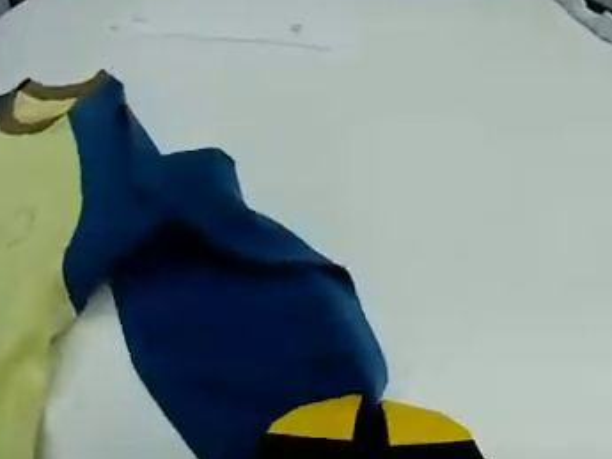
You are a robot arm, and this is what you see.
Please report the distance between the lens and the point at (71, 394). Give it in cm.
~13.6 cm
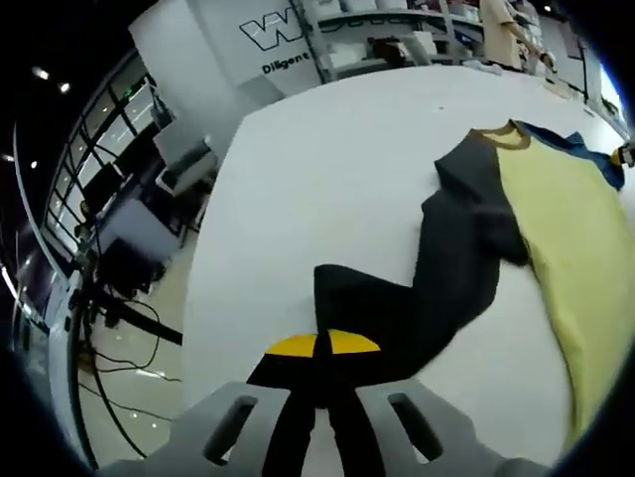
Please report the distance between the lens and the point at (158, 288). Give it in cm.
~146.2 cm
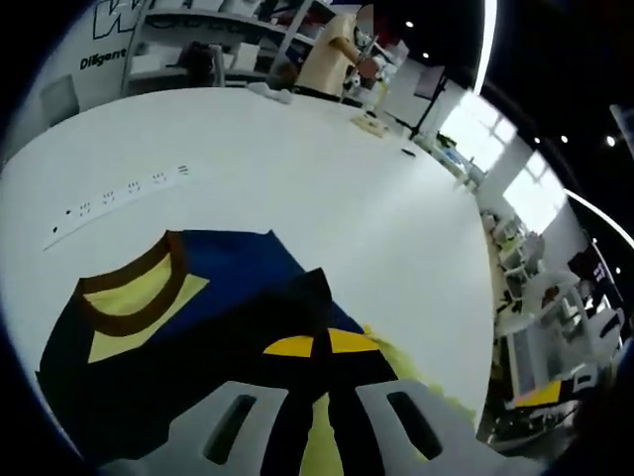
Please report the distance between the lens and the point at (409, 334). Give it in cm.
~22.4 cm
